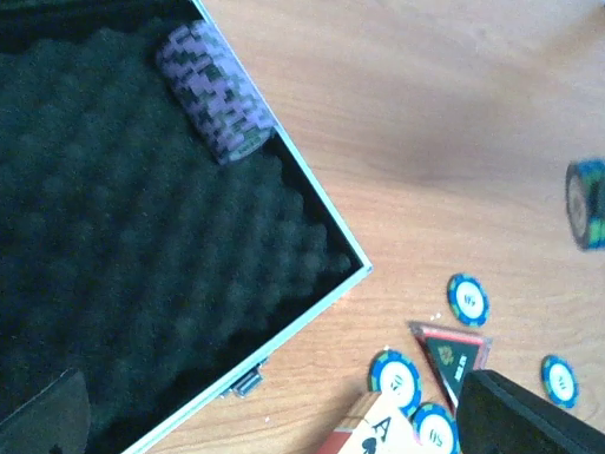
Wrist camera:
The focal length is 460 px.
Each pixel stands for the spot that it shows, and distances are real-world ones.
The spot at pixel (171, 144) and the spot at pixel (306, 60) sit about 152 millimeters from each other.
In the real scene, the spot at pixel (156, 138) and the spot at pixel (316, 138) are separated by 124 millimeters, point to point.
In camera coordinates, the spot at pixel (110, 153) has a depth of 229 millimeters.
Comparing the spot at pixel (171, 144) and the spot at pixel (306, 60), the smaller distance from the camera belongs to the spot at pixel (171, 144).
